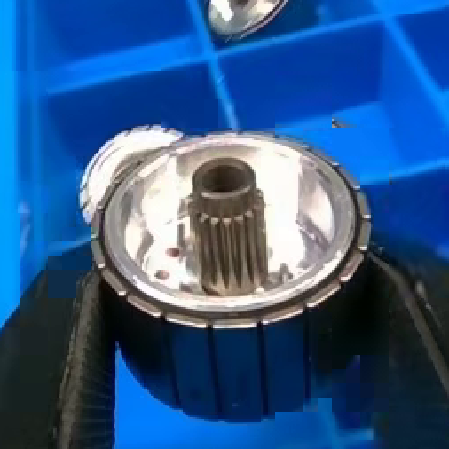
> Give your best guess for how wide the roller is. (in centimeters) Round it.
Best guess: 3 centimeters.
> Depth to the roller, please. (in centimeters) Round it.
Roughly 9 centimeters.
